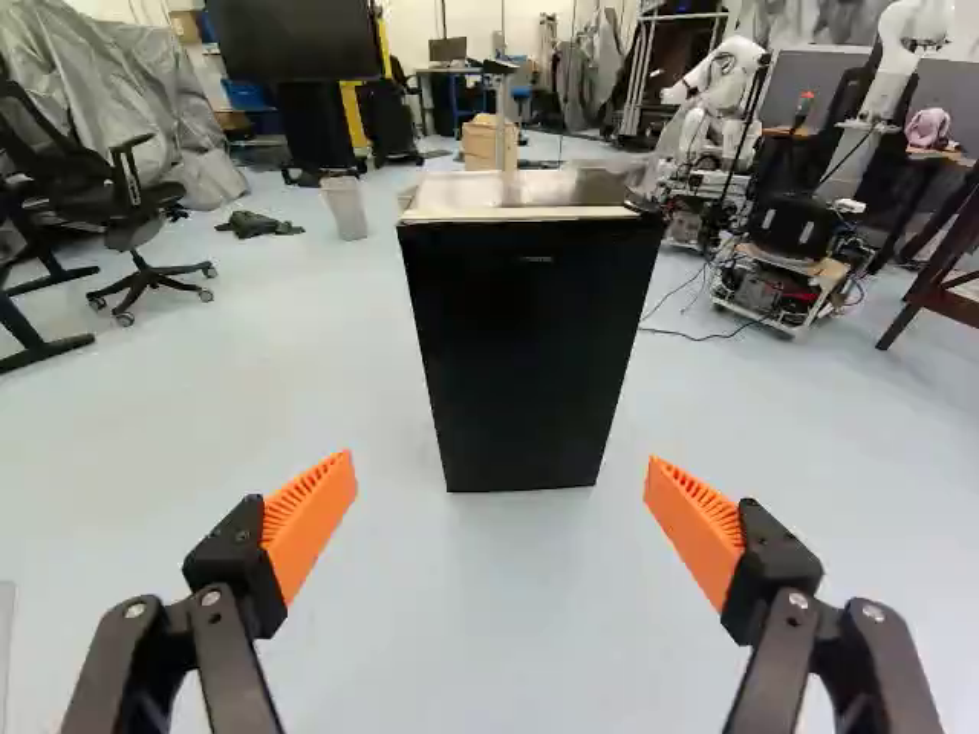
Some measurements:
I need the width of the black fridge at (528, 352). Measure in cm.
The black fridge at (528, 352): about 44.9 centimetres.
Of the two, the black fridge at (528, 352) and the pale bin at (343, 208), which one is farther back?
It's the pale bin.
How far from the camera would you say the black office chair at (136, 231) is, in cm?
Close to 171.4 centimetres.
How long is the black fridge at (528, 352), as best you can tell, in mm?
839 millimetres or so.
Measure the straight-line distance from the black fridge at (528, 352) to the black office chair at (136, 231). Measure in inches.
I get 86.1 inches.
